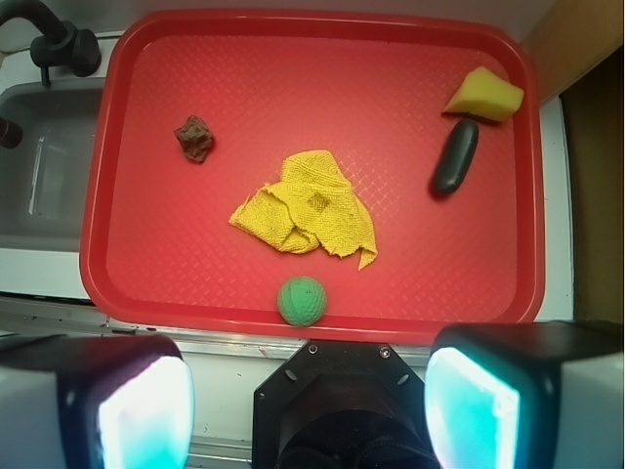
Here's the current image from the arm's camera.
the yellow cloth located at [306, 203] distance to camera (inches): 10.8
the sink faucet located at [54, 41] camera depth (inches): 10.9
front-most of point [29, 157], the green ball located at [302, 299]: green ball located at [302, 299]
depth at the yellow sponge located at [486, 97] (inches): 10.8
